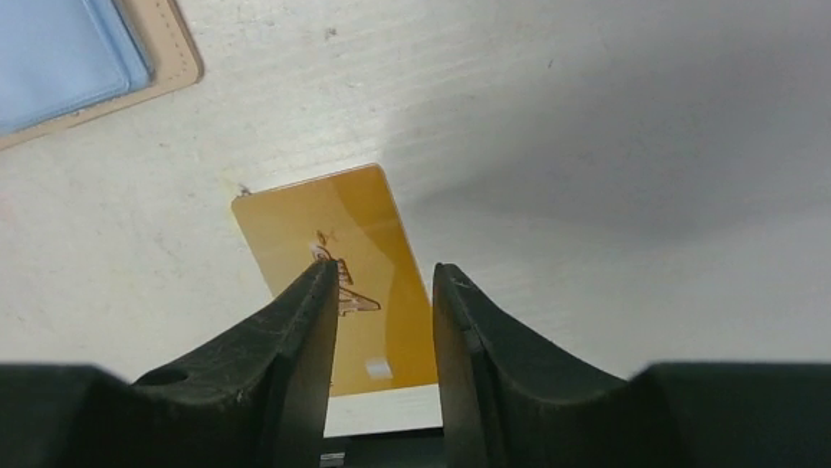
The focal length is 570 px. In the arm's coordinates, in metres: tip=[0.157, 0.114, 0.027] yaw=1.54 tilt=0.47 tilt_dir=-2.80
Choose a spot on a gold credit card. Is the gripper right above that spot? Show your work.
Gold credit card: at (342, 218)
Where the gripper would land: (403, 220)
Offset right in the picture ~ -0.019 m
Offset up in the picture ~ -0.002 m
Picture right, in the arm's axes = (cos(yaw), sin(yaw)) = (cos(1.54), sin(1.54)) = (0.031, 1.000)
Picture up, in the arm's axes = (-sin(yaw), cos(yaw)) = (-1.000, 0.031)
Move = offset right * picture right + offset up * picture up = -0.019 * (0.031, 1.000) + (-0.002) * (-1.000, 0.031) = (0.001, -0.019) m
New position = tip + move = (0.157, 0.114) + (0.001, -0.019) = (0.158, 0.095) m
Distance to move = sqrt(0.001**2 + (-0.019)**2) = 0.019 m
Lined up (within 0.02 m)? 0.019 < 0.02, so yes
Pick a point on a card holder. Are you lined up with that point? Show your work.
Card holder: at (61, 29)
Where the gripper would land: (403, 220)
Offset right in the picture ~ -0.099 m
Offset up in the picture ~ 0.056 m
Picture right, in the arm's axes = (cos(yaw), sin(yaw)) = (cos(1.54), sin(1.54)) = (0.031, 1.000)
Picture up, in the arm's axes = (-sin(yaw), cos(yaw)) = (-1.000, 0.031)
Move = offset right * picture right + offset up * picture up = -0.099 * (0.031, 1.000) + 0.056 * (-1.000, 0.031) = (-0.059, -0.097) m
New position = tip + move = (0.157, 0.114) + (-0.059, -0.097) = (0.098, 0.017) m
Distance to move = sqrt((-0.059)**2 + (-0.097)**2) = 0.114 m
Lined up (within 0.02 m)? 0.114 >= 0.02, so no
